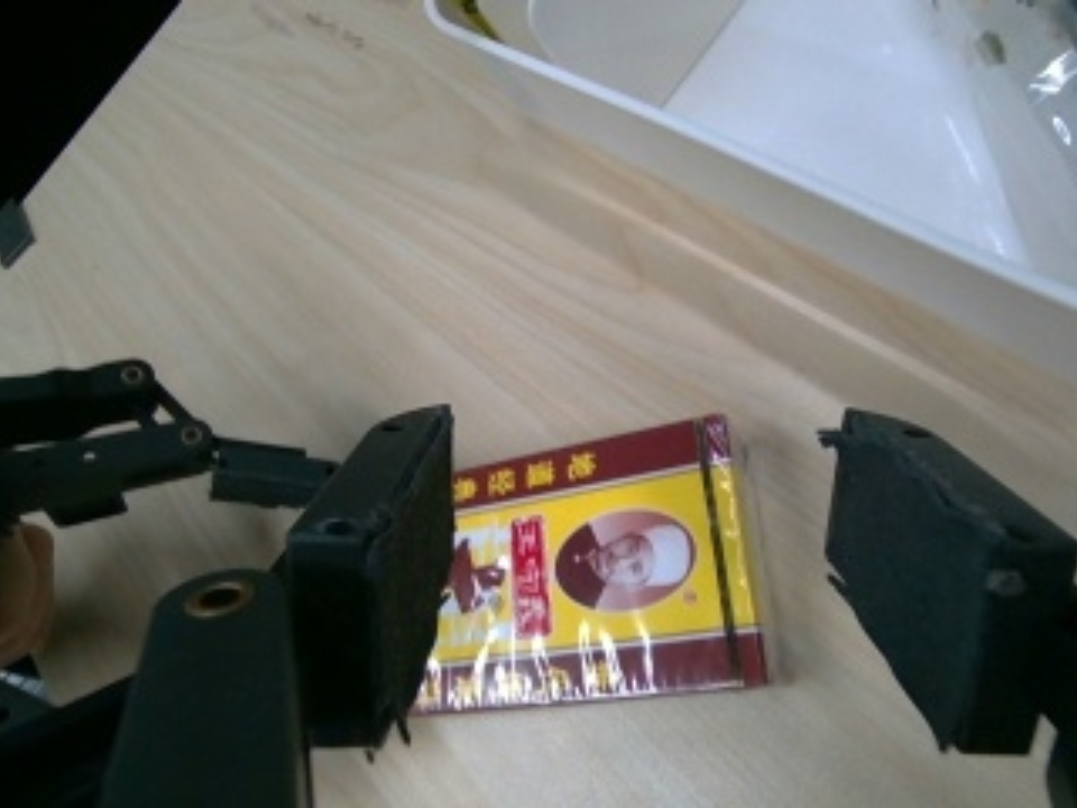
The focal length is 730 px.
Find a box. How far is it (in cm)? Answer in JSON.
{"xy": [600, 607], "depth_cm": 16.3}
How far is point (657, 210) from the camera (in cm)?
21.9
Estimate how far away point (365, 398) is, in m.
0.244
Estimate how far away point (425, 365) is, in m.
0.238
